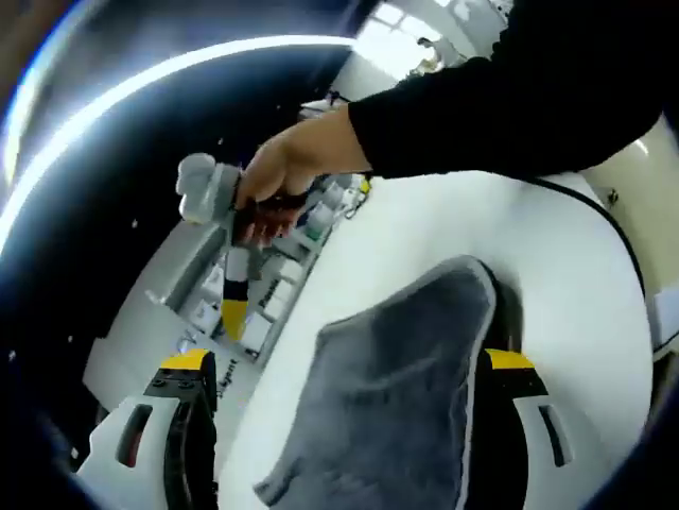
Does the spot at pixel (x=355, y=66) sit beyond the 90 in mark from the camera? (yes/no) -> Yes
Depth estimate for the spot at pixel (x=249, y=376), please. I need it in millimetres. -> Roughly 2351 mm from the viewpoint.
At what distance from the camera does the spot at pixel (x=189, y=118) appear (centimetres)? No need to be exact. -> 203 cm, roughly.
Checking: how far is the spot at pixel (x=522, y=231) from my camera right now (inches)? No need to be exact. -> Roughly 8 in from the viewpoint.
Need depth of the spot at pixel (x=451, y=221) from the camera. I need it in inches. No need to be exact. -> Roughly 15 in.
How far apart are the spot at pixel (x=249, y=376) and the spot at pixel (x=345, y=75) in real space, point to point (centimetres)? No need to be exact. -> The distance is about 627 cm.
